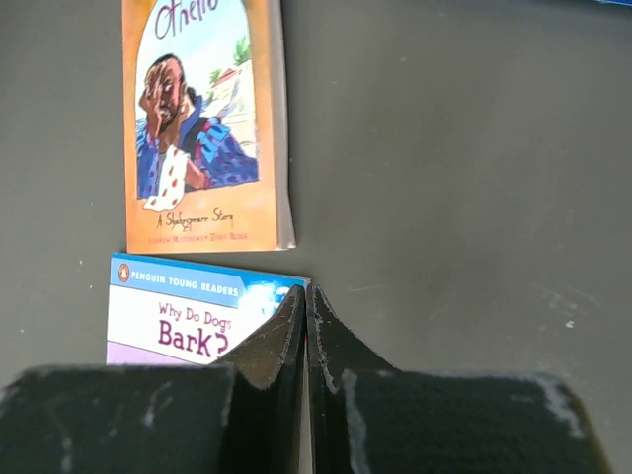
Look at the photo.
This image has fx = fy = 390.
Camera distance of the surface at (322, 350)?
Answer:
8 cm.
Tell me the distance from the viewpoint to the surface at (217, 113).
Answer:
23 cm.
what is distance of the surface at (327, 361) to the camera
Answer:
8 cm.
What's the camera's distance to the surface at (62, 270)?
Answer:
30 cm.
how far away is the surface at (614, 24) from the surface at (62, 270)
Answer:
38 cm.
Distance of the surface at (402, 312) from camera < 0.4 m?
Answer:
Yes.
